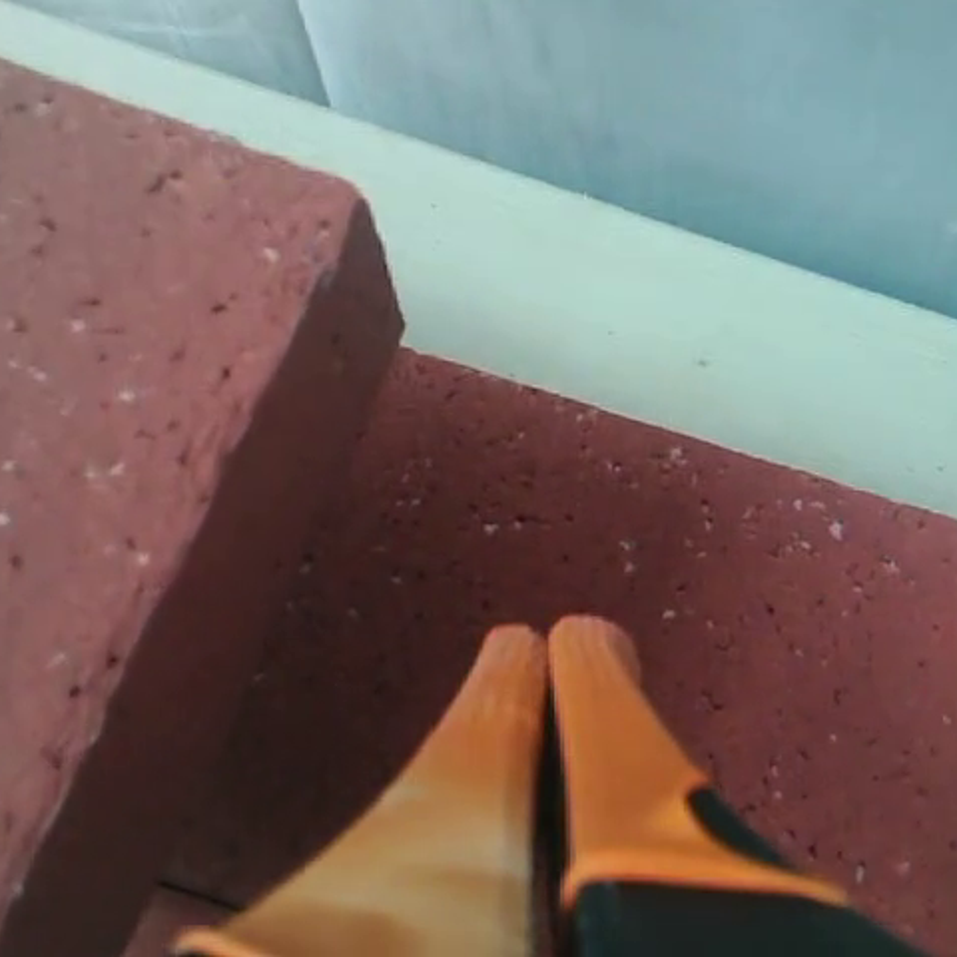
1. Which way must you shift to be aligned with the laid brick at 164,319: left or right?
Confirmed: left.
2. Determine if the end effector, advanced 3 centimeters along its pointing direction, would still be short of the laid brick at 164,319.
nope
